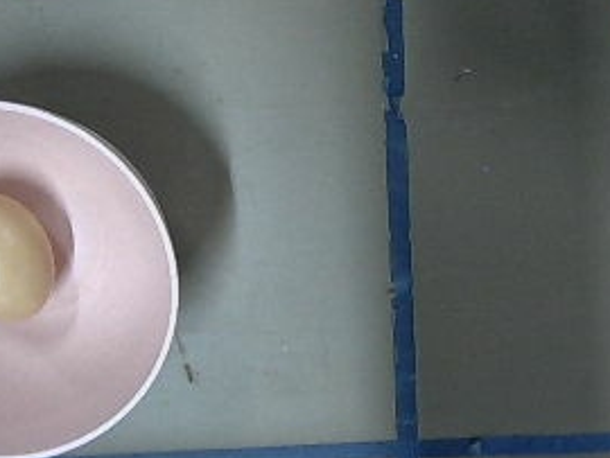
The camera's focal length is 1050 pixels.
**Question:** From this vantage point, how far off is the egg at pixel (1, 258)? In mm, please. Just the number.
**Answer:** 449

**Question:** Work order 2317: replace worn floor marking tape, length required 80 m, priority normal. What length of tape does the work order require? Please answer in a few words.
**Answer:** 80 m of tape

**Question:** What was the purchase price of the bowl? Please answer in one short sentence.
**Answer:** The price of the bowl cannot be determined from the photo.

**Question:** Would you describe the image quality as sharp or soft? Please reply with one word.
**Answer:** Soft

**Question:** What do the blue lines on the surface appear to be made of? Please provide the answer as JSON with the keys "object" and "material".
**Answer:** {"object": "blue lines", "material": "adhesive tape"}

